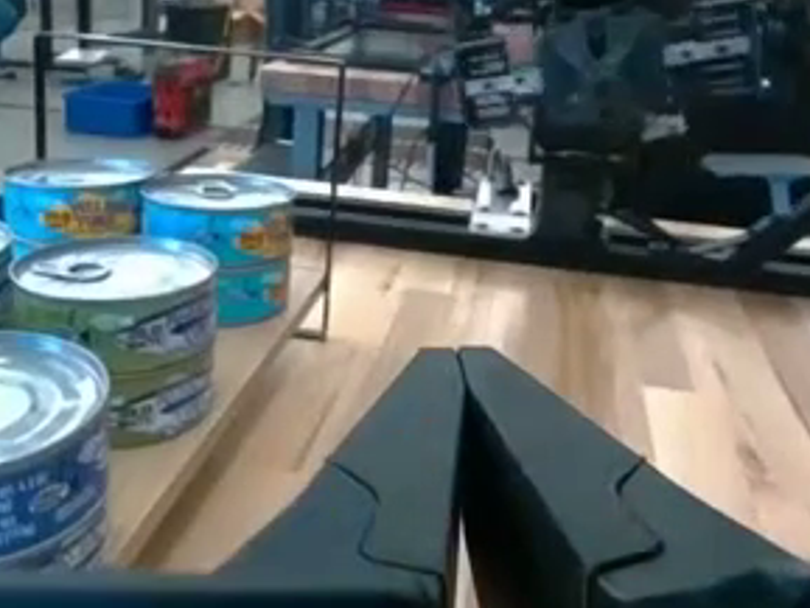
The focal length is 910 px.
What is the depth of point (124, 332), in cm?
35.7
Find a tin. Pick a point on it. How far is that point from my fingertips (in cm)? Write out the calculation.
Where the fingertips would meet: pixel (465, 394), depth ≈ 11.0 cm
Tin: pixel (116, 295), depth ≈ 35.6 cm
Ahead = object depth - fingertip depth = 35.6 - 11.0 = 24.6 cm
Right of the fingertips ≈ -11.4 cm
Down from the fingertips ≈ 0.4 cm
Distance = √(ahead² + right² + down²) = √(24.6² + (-11.4)² + 0.4²) = 27.1 cm
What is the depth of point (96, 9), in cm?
425.4
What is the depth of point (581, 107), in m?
0.55
